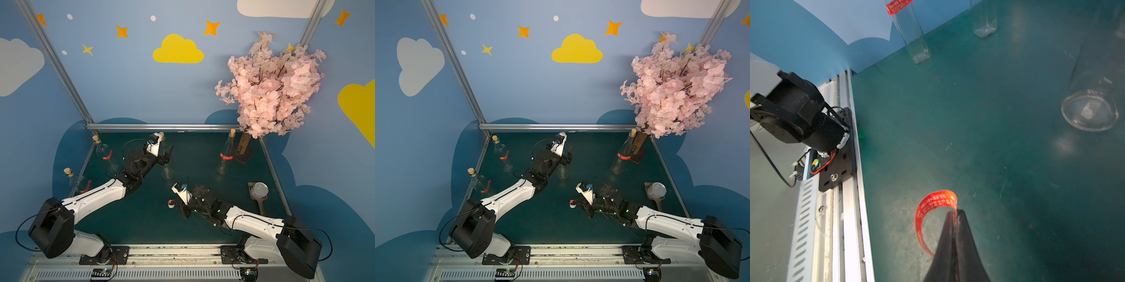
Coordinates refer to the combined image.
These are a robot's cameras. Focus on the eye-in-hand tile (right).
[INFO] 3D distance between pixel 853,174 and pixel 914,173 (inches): 5.2
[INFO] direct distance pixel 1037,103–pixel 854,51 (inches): 23.4
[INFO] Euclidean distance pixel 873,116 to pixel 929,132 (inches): 6.7
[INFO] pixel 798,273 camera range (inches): 10.5
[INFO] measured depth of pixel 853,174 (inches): 13.0
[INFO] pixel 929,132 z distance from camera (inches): 12.5
